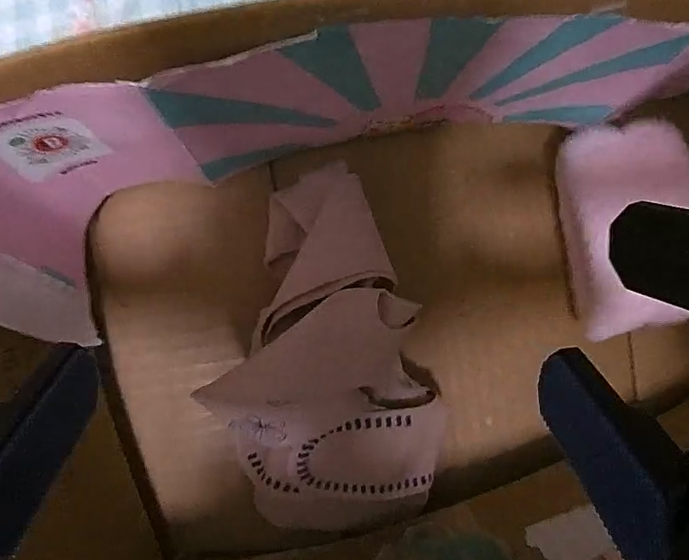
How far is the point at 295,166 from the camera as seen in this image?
0.188 m

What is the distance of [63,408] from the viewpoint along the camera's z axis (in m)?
0.093

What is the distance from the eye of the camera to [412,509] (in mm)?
191

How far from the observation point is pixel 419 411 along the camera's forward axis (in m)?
0.177

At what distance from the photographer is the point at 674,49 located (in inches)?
4.93

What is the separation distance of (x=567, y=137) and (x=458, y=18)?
0.116m

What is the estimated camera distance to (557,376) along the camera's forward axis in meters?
0.102

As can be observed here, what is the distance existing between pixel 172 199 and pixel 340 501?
0.125m

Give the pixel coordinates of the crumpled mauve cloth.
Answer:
(336,362)

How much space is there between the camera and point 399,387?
17.9 centimetres

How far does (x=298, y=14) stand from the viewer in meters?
0.097

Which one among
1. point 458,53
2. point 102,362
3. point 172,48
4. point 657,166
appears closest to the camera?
point 172,48

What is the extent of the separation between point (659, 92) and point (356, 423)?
175mm

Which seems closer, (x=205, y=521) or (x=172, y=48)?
(x=172, y=48)

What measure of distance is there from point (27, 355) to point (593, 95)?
0.201 meters

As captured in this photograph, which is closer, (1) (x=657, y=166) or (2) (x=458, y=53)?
(2) (x=458, y=53)

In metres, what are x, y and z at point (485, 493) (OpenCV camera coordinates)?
(0.054, 0.083, 0.186)

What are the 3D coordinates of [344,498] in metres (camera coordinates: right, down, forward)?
(0.001, 0.078, 0.177)
